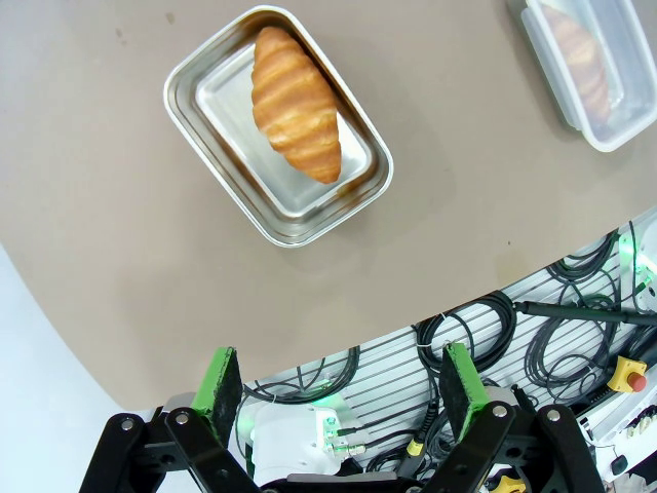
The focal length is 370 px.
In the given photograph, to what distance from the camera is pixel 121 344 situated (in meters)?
0.433

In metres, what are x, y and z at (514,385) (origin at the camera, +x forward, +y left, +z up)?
(0.650, -0.374, -0.269)

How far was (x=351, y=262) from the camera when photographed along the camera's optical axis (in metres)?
0.387

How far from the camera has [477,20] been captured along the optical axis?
0.934ft

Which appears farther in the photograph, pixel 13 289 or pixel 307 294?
pixel 13 289

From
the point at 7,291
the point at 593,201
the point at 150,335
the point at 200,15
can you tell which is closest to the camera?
the point at 200,15

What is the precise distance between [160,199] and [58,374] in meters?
0.472

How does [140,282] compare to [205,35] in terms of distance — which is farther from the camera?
[140,282]

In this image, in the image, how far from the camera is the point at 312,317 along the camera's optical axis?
0.415m

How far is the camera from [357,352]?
0.600 meters

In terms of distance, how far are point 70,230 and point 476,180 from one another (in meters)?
0.458

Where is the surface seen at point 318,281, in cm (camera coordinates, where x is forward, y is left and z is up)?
(39.6, 1.1, -3.2)

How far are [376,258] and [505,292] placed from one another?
30.6 centimetres

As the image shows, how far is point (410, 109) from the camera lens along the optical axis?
323 millimetres

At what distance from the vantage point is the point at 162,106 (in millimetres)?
316

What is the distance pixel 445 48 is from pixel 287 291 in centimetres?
29.5

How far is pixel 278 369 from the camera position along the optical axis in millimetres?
447

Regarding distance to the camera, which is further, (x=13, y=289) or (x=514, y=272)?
(x=13, y=289)

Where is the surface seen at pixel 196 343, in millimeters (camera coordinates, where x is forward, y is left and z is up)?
(429, 163, -113)

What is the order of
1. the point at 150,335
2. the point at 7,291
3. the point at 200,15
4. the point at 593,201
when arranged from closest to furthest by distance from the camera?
the point at 200,15, the point at 593,201, the point at 150,335, the point at 7,291

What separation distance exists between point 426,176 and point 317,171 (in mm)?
110

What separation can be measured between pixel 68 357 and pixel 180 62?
58.1cm

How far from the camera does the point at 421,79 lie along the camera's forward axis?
0.311m
